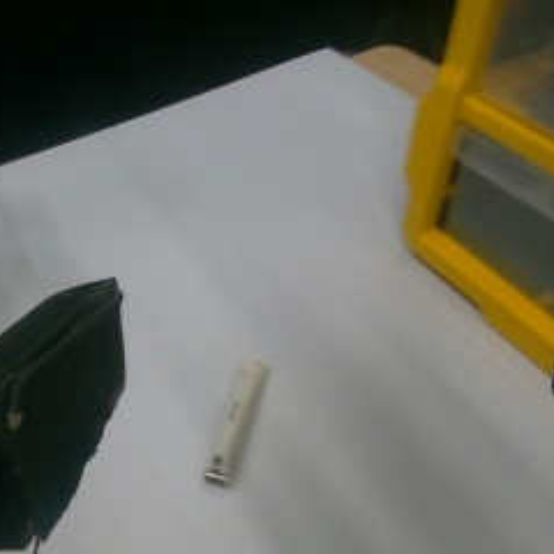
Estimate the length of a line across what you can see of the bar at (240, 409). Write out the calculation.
Physical span ≈ 6.6 cm
Endpoints: (217, 481), (256, 363)
Span in pixels = sqrt((256 - 217)^2 + (481 - 363)^2) = 124 px
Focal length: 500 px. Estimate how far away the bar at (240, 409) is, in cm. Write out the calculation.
Distance = focal length * physical span / span in pixels = 500 * 6.6 / 124 = 26.6 cm
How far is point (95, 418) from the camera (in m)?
0.080
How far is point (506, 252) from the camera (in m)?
0.286
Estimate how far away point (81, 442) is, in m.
0.076
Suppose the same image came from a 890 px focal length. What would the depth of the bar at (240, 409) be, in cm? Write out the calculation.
Distance = focal length * physical span / span in pixels = 890 * 6.6 / 124 = 47.4 cm
